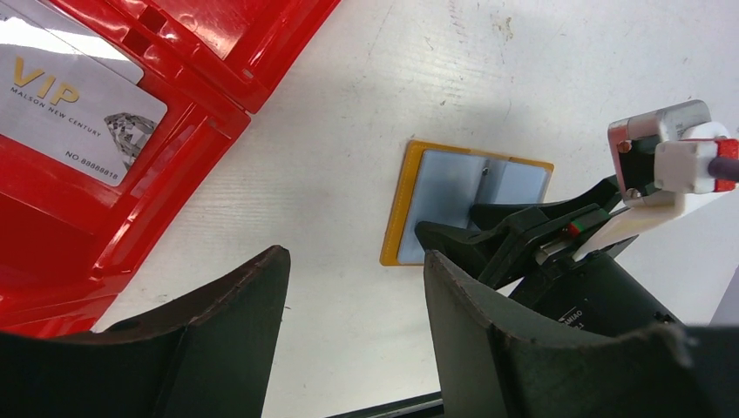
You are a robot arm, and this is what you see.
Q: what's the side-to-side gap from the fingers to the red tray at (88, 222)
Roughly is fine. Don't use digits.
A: Left by one hundred fifty-one millimetres
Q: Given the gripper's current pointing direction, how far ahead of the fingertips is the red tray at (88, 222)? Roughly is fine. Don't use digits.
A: Forty-four millimetres
